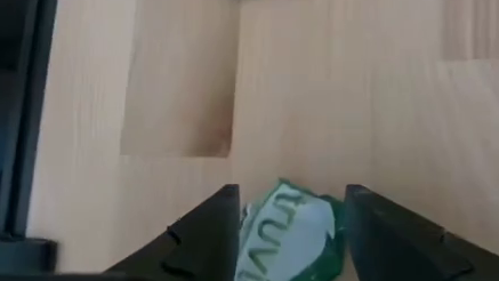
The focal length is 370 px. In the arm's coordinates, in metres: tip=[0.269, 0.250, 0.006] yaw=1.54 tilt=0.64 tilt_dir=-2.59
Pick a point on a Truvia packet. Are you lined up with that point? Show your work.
Truvia packet: pixel (281, 259)
Spot straight below the gripper: (298, 198)
Gap right in the picture ≈ -0.005 m
Gap up in the picture ≈ -0.019 m
Picture right, in the arm's axes = (cos(yaw), sin(yaw)) = (cos(1.54), sin(1.54)) = (0.031, 1.000)
Picture up, in the arm's axes = (-sin(yaw), cos(yaw)) = (-1.000, 0.031)
Move = gap right × picture right + gap up × picture up = -0.005 × (0.031, 1.000) + (-0.019) × (-1.000, 0.031) = (0.019, -0.006) m
Target = tip + move = (0.269, 0.250) + (0.019, -0.006) = (0.288, 0.244) m
Length of the move = √(0.019² + (-0.006)²) = 0.01992 m
Lined up (within 0.02 m)? 0.01992 < 0.02, so yes
